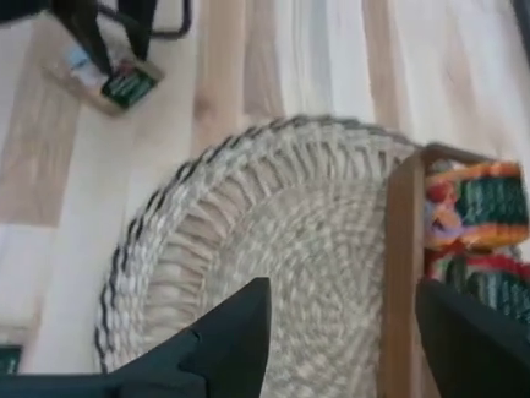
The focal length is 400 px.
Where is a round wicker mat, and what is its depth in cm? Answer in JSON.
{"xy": [280, 245], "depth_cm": 32.0}
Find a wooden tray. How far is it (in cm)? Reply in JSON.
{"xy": [403, 282], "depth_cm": 29.9}
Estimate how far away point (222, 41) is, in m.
0.377
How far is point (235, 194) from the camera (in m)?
0.326
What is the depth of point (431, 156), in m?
0.323
